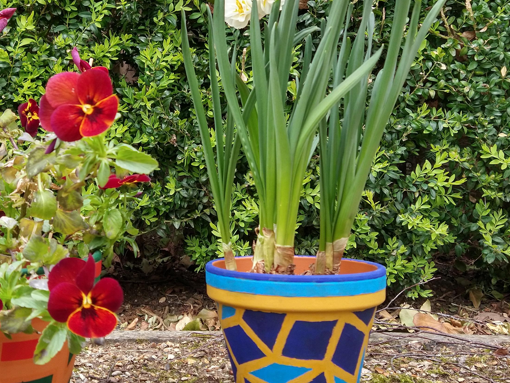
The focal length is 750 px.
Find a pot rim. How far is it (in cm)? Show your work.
Pixel: (297, 277)
Endpoints: (206, 270), (385, 274)
Apparent size = √((385 − 206)² + (274 − 270)²) = 179 px
Actual size ≈ 14.5 cm
Depth = focal length × actual size / apparent size = 750 × 14.5 / 179 = 60.8 cm
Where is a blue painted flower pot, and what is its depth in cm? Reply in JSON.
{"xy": [297, 343], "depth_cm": 60.8}
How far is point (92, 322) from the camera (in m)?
0.50
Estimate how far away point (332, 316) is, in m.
0.61
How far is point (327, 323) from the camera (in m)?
0.61
